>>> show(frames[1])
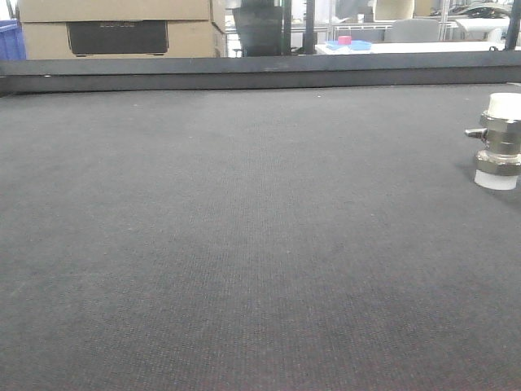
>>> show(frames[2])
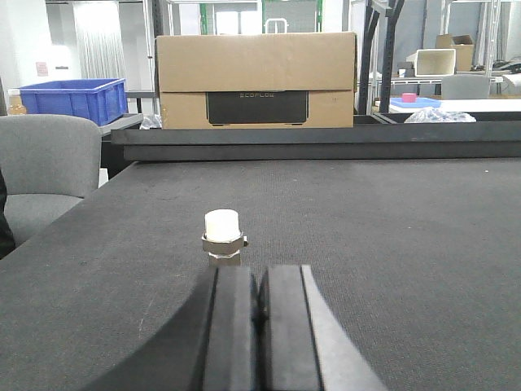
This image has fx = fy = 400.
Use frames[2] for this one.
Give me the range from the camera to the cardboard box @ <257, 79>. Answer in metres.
0.893 m.
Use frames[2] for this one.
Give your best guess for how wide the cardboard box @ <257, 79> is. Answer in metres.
0.202 m.
